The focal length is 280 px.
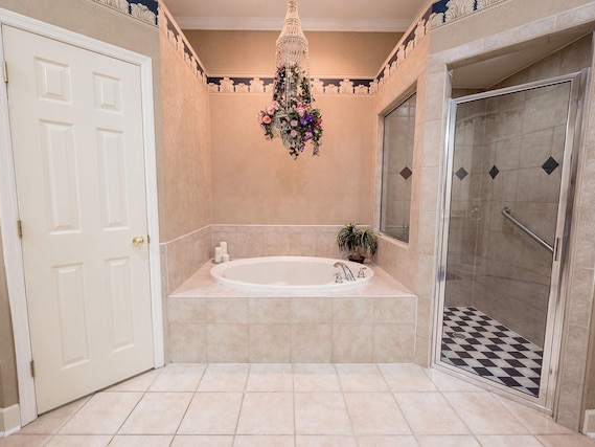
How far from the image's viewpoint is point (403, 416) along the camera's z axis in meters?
1.59

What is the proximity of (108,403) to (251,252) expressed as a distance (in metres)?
1.79

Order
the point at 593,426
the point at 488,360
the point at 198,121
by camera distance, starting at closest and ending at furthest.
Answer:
the point at 593,426, the point at 488,360, the point at 198,121

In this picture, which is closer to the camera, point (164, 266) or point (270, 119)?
point (164, 266)

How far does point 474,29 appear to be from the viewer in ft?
5.66

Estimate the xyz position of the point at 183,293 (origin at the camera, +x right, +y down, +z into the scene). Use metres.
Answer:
(-0.85, 0.52, 2.01)

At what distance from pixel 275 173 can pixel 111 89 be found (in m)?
1.71

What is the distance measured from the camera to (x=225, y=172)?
304 cm

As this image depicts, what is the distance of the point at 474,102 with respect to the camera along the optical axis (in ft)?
6.42

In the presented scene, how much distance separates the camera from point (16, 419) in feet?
4.56

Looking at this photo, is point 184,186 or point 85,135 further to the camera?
point 184,186

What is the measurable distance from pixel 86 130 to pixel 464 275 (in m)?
3.26

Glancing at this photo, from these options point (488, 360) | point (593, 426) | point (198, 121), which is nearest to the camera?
point (593, 426)

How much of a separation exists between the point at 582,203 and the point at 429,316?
41.8 inches

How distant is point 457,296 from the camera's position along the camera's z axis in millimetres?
2797

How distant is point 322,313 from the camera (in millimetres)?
2031

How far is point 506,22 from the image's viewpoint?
1612mm

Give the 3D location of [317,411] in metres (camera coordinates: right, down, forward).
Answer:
(0.11, 1.08, 1.59)

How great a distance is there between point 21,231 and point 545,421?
9.85ft

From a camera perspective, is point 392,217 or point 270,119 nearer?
point 270,119

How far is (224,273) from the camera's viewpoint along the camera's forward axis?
8.38 feet

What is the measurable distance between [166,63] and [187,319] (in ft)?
5.98

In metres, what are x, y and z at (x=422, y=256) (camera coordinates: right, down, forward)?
(0.88, 0.24, 2.01)
